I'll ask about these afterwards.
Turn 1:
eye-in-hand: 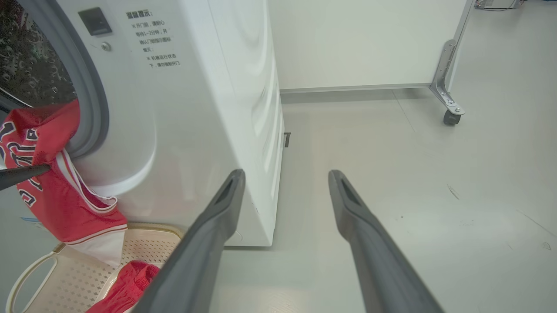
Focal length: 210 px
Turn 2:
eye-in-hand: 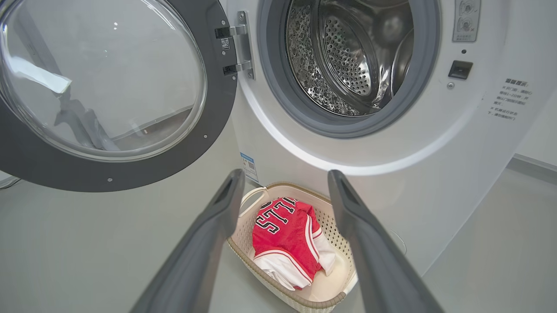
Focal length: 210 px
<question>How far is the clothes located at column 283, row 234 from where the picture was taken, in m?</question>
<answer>I'd say 0.477 m.</answer>
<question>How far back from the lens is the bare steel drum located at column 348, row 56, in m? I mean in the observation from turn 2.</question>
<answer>Around 0.683 m.</answer>
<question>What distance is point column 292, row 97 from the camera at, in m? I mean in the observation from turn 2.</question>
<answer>Estimated at 0.486 m.</answer>
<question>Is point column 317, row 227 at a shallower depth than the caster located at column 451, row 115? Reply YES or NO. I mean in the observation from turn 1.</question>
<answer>YES.</answer>
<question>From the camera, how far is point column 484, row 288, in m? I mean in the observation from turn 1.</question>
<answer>Somewhere near 0.372 m.</answer>
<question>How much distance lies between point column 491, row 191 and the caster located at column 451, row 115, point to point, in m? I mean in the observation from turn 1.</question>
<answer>roughly 0.282 m</answer>
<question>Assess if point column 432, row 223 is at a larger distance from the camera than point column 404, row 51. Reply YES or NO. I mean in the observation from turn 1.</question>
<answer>NO.</answer>
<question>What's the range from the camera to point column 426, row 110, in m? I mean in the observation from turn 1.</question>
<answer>That's 0.784 m.</answer>
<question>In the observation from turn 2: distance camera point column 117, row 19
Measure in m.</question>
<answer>Around 0.290 m.</answer>
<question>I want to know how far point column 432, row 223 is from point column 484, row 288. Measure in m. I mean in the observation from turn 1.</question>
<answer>Somewhere around 0.144 m.</answer>
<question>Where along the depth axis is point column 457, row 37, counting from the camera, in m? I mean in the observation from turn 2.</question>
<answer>0.242 m, roughly.</answer>
